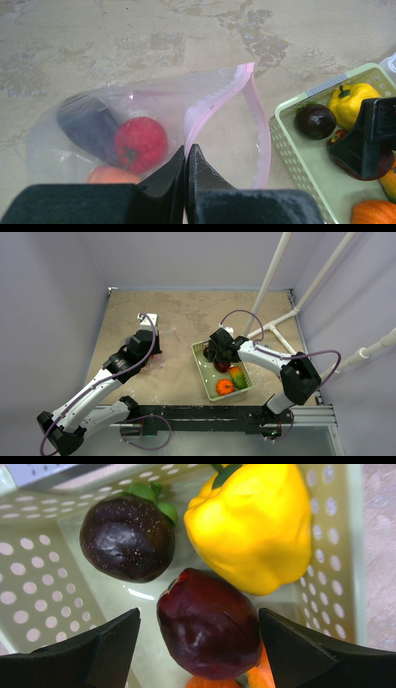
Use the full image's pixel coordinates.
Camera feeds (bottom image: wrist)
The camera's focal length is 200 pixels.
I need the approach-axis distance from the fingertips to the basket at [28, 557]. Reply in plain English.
Along the tool axis, the basket at [28, 557] sits beyond the tool tip by 30 mm.
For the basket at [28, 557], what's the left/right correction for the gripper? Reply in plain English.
For the fingers to line up with the basket at [28, 557], the hand should shift 126 mm left.
